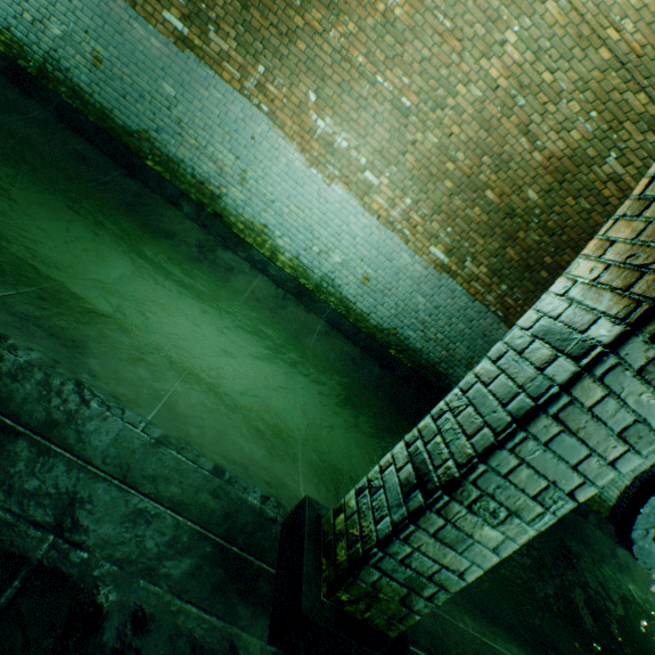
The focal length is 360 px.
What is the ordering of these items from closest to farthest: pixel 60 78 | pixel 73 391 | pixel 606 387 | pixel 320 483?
pixel 606 387 < pixel 73 391 < pixel 320 483 < pixel 60 78

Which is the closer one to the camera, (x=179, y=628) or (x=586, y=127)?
(x=179, y=628)

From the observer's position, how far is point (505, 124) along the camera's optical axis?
4.86 m

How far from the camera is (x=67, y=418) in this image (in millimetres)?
1668

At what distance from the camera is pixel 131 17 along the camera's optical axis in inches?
193

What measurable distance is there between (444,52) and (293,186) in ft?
8.40

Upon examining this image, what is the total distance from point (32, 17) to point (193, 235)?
351cm

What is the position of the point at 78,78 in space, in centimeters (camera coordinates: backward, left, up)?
(-513, 357, 356)

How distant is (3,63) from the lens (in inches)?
196

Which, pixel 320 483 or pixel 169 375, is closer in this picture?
pixel 169 375

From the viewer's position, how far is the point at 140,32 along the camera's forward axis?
496 centimetres

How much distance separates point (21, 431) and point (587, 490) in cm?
225

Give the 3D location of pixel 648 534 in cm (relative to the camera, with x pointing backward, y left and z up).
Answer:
(-778, -670, -434)

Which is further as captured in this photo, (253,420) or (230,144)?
(230,144)

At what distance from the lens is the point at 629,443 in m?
1.30

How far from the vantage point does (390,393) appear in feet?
20.5

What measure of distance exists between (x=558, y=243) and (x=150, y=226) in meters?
6.08

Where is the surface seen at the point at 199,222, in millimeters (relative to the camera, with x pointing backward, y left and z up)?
(-5721, 2023, 1654)

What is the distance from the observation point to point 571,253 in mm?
5757

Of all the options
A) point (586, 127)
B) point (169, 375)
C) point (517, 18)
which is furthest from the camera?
point (586, 127)

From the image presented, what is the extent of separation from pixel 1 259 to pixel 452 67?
5.24m

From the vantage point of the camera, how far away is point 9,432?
1.45m

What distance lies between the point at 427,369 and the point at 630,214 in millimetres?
5506
